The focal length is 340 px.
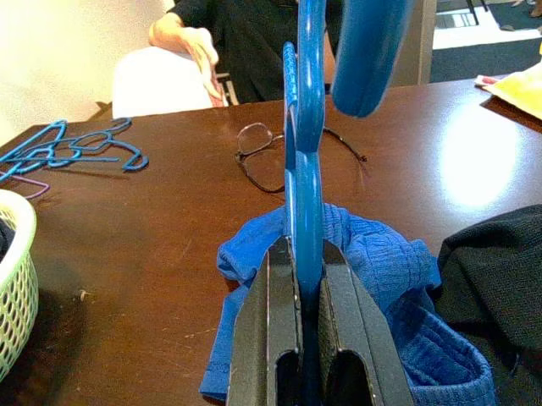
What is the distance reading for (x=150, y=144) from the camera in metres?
0.607

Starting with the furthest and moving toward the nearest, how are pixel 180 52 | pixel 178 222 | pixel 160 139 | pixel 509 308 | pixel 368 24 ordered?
pixel 180 52, pixel 160 139, pixel 178 222, pixel 509 308, pixel 368 24

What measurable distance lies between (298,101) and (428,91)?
53.1 centimetres

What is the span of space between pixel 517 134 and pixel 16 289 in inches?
20.82

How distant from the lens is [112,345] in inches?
11.79

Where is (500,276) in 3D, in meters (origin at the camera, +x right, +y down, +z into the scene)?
(0.116, 0.038, 0.170)

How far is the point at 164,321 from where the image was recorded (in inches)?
12.05

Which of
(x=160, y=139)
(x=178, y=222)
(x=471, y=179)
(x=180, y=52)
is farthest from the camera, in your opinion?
(x=180, y=52)

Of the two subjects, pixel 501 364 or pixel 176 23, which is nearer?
pixel 501 364

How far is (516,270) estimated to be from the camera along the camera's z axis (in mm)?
165

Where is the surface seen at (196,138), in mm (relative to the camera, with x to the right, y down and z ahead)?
(-119, -104, 584)

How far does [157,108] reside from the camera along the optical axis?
2.809 ft

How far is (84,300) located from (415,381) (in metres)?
0.309

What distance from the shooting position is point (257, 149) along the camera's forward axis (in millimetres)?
504

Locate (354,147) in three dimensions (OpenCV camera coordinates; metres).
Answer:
(0.115, -0.069, 0.454)

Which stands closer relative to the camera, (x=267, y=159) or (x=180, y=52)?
(x=267, y=159)

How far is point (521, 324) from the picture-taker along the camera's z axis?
0.511ft

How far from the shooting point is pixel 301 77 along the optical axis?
74 mm

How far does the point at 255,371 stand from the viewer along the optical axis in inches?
2.48

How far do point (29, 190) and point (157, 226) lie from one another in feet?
0.959

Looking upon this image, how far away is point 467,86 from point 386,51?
1.797 ft

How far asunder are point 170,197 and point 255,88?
22.87 inches
